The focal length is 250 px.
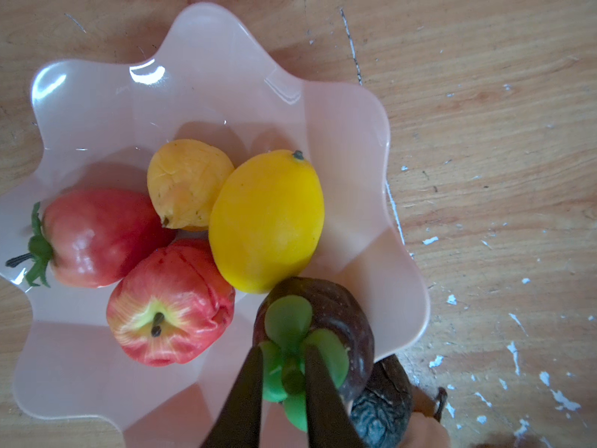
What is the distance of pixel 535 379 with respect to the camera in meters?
0.194

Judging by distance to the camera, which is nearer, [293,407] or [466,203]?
[293,407]

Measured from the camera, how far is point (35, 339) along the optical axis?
154mm

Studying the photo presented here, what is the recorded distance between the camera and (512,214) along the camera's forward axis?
0.187 m

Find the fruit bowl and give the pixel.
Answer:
(92, 98)

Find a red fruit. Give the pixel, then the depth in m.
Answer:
[96, 237], 0.135 m

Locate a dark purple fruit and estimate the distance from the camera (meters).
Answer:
[351,330], 0.105 meters

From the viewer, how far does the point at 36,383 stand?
143 millimetres

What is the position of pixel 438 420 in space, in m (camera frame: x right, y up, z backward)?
(0.101, -0.133, -0.195)

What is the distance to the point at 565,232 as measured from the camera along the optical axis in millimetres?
187

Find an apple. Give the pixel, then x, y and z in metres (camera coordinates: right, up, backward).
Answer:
[169,307], at (-0.068, -0.041, -0.127)

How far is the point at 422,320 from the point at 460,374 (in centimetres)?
10.8

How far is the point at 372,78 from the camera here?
18.4cm

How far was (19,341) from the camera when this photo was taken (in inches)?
8.32

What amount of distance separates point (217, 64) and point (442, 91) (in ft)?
0.506

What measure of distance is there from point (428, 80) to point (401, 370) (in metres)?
0.183

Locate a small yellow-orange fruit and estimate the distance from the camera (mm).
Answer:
[189,183], 137 mm

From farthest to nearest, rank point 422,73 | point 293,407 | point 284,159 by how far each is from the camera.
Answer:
1. point 422,73
2. point 284,159
3. point 293,407

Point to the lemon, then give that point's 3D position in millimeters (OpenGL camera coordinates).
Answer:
(266, 221), at (-16, 1, -120)

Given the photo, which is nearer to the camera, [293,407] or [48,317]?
[293,407]

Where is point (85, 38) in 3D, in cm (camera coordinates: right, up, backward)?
(-17.8, 14.5, -19.1)

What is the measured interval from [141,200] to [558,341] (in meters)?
0.299

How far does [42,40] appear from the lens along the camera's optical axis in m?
0.192
